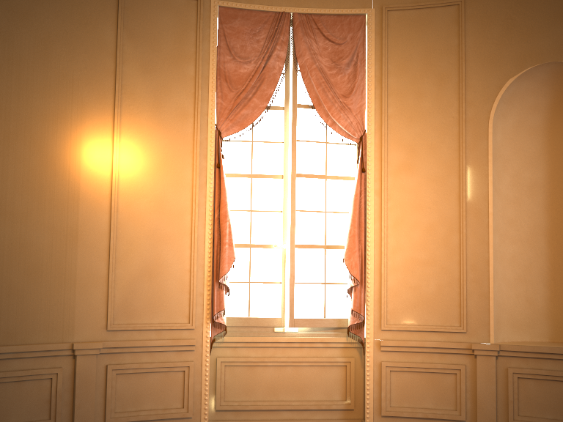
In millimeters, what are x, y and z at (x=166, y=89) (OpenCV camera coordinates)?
(-947, -1001, 5454)

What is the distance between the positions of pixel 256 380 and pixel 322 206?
162cm

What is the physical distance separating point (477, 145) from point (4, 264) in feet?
12.4

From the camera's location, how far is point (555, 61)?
515 cm

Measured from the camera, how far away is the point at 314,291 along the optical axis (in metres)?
5.64

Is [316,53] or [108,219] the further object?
[316,53]

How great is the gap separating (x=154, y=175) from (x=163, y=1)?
1.46 m

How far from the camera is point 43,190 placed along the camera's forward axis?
489cm

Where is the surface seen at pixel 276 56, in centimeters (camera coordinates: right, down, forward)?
(-4, -134, 570)

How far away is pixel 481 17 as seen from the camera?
5480 mm

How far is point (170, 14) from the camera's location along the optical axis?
5.53 meters

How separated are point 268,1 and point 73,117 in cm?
198

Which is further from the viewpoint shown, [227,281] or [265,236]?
[265,236]

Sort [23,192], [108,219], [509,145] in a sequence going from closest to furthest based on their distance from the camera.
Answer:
1. [23,192]
2. [108,219]
3. [509,145]

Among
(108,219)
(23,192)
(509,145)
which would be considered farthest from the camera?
(509,145)

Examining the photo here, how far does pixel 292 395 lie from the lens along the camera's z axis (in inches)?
221

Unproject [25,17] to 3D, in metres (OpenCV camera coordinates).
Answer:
(-1.89, -1.43, 4.91)

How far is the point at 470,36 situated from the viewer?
18.0ft

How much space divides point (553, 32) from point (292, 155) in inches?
92.2

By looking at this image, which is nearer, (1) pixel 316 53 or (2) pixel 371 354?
(2) pixel 371 354

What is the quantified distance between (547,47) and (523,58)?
0.20 metres

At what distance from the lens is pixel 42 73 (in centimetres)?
496

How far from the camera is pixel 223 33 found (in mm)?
5661
